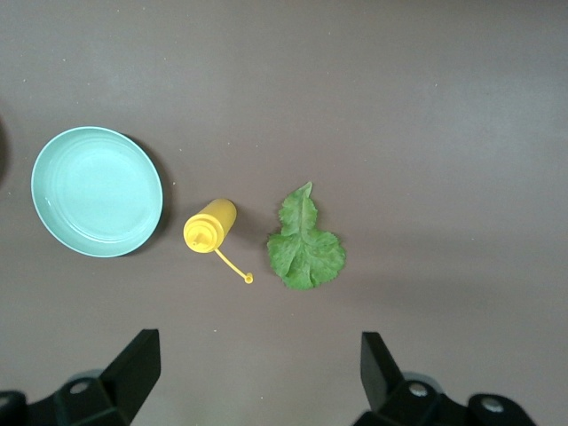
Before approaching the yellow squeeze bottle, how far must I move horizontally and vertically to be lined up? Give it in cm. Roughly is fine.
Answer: 8 left / 2 up
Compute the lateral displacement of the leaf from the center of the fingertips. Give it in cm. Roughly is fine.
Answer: 5 right
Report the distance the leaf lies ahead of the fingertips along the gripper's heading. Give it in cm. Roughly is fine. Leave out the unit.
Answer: 37
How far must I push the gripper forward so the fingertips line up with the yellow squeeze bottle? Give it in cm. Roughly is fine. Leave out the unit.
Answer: 23
